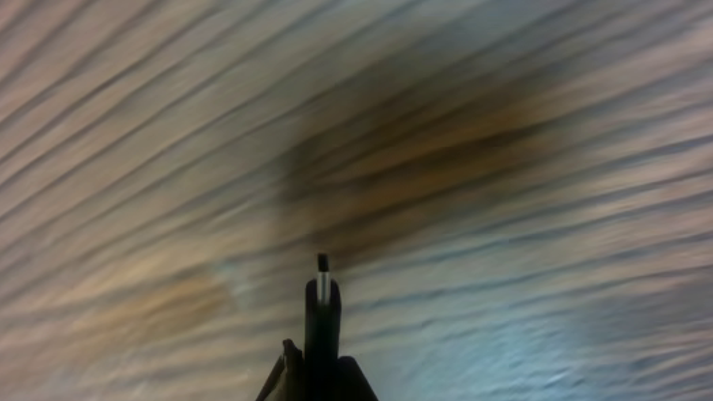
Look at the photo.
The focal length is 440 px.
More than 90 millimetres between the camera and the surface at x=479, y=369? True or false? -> True.
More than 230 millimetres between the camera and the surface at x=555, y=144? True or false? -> False.
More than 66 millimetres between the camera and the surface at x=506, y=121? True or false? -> True.
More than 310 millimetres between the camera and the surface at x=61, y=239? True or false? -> False.
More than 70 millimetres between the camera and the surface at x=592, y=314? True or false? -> True.
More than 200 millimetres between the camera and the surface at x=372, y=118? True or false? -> False.
